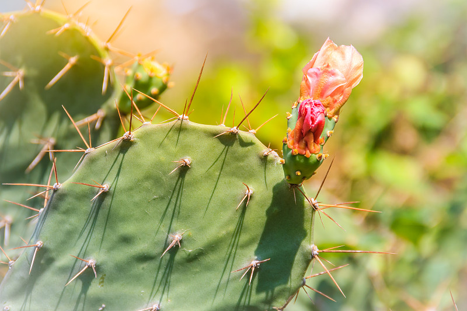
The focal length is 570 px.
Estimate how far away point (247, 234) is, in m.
0.313
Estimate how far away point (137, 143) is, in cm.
31.3
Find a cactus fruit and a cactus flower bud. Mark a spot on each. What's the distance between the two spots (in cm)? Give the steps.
Cactus fruit: pixel (319, 108), depth ≈ 27.9 cm
Cactus flower bud: pixel (331, 76), depth ≈ 28.4 cm
Difference across the image ≈ 1.8 cm
Depth difference = 28.4 − 27.9 = 0.5 cm
Straight-line distance = √(difference across the image² + depth difference²) = √(1.8² + 0.5²) = 1.9 cm
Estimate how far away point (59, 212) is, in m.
0.320
